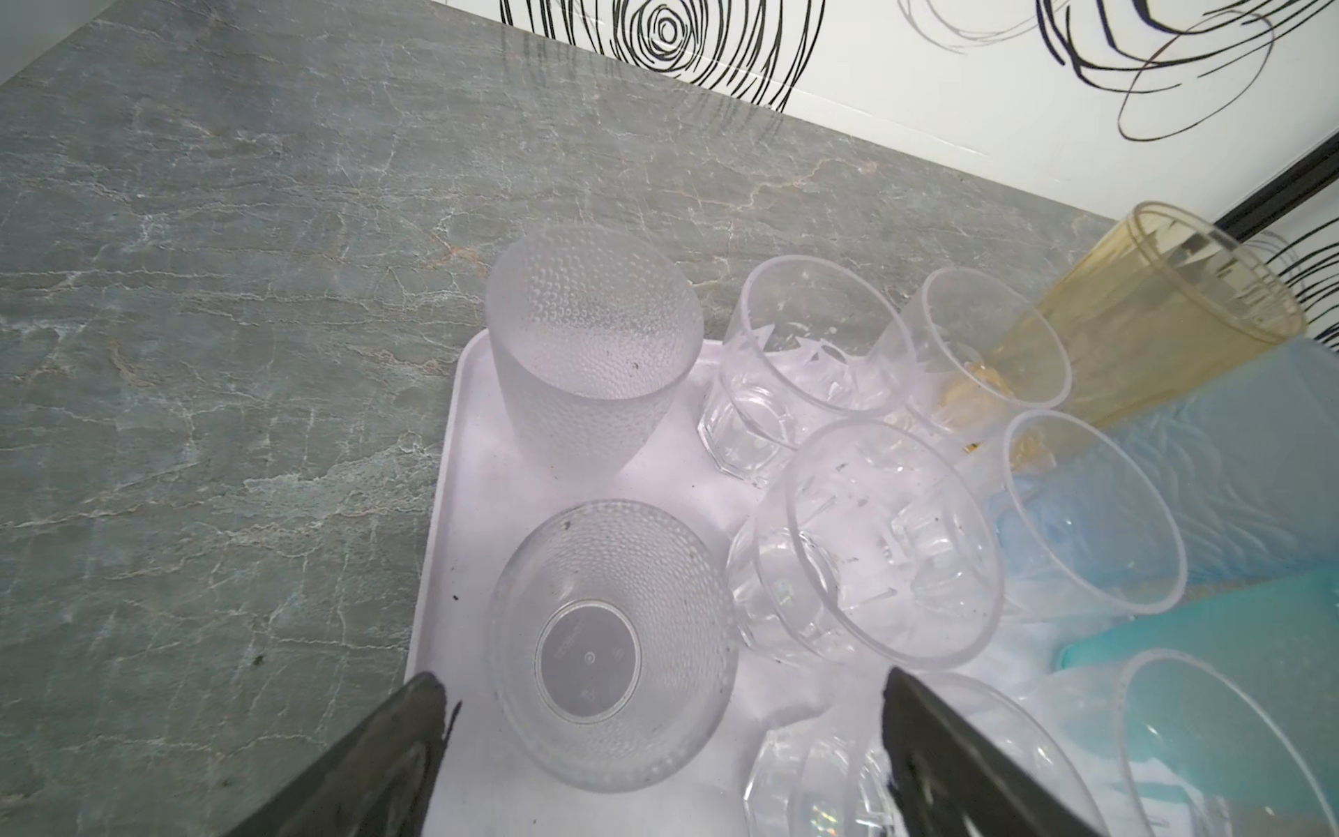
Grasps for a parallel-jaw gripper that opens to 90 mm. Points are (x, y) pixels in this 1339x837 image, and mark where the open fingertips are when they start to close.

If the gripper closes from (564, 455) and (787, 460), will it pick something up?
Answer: No

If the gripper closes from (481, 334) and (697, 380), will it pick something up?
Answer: Yes

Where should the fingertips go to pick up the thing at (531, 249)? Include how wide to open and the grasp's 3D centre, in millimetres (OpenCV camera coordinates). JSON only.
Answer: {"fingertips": [[478, 340], [697, 389]], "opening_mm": 90, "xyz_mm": [-30, -23, 192]}

